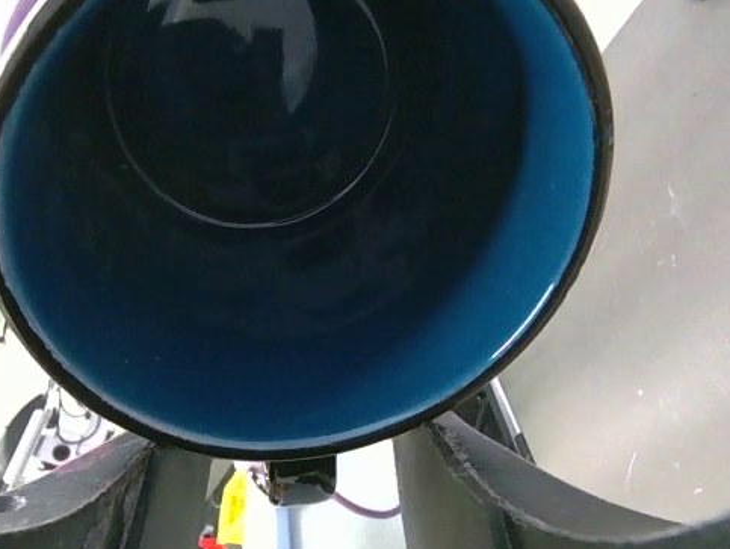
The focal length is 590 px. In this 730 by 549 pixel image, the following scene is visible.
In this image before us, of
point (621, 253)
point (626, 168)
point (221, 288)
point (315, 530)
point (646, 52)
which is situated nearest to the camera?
point (221, 288)

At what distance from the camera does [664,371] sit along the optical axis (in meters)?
0.428

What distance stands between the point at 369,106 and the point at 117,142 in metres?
0.058

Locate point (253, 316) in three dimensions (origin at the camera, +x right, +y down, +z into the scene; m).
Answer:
(-0.024, 0.009, 0.126)

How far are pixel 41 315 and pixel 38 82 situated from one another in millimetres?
33

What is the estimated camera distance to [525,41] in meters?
0.091

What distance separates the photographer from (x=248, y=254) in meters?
0.138

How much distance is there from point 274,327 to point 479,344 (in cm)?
4.3

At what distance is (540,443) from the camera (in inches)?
19.64

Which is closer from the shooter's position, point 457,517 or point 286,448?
point 457,517

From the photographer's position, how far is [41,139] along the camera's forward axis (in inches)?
3.52

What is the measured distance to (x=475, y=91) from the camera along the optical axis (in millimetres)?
115

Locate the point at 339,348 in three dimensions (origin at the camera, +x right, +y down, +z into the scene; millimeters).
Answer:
(-5, 15, 121)

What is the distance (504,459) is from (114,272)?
0.079m

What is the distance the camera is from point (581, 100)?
0.286 feet

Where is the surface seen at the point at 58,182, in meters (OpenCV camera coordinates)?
(-0.053, -0.016, 0.098)

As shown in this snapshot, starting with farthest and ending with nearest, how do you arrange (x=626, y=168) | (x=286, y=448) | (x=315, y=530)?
(x=315, y=530)
(x=626, y=168)
(x=286, y=448)

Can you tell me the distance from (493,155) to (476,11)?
2.6 centimetres

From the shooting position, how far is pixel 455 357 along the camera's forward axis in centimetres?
10.9

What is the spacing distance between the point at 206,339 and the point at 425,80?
0.071m

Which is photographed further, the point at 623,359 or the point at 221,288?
the point at 623,359

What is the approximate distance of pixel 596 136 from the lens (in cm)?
8.9

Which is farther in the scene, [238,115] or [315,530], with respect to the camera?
[315,530]
